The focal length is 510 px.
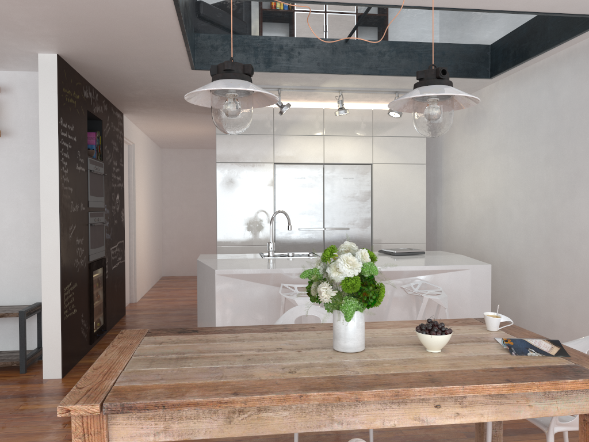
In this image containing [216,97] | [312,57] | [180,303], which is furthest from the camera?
[180,303]

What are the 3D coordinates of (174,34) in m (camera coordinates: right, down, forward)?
(-0.82, -1.27, 3.48)

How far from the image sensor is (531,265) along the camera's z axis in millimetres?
4292

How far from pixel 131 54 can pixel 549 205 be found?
348 centimetres

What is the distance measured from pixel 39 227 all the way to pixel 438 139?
4441 millimetres

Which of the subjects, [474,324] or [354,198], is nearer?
[474,324]

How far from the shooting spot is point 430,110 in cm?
205

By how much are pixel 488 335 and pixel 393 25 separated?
2.81 metres

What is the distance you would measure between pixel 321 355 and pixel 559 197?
111 inches

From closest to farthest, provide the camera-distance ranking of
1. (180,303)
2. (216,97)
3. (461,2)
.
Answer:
(216,97)
(461,2)
(180,303)

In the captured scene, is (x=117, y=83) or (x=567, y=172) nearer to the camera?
(x=567, y=172)

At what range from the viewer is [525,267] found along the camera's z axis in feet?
14.4

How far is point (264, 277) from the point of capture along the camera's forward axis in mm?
3772

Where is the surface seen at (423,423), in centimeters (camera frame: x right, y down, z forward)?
(43, 67, 169)

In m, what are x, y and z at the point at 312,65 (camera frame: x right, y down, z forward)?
(0.15, -1.36, 4.46)

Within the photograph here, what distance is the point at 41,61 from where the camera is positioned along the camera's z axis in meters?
3.90

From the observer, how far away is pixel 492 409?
173 centimetres

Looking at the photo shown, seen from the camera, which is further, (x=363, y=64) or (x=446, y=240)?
(x=446, y=240)

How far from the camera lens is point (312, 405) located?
1.64 metres

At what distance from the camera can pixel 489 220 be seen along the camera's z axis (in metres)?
4.97

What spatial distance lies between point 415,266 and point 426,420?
7.47ft

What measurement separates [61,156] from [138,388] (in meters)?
2.89

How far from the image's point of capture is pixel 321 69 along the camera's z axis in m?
4.47
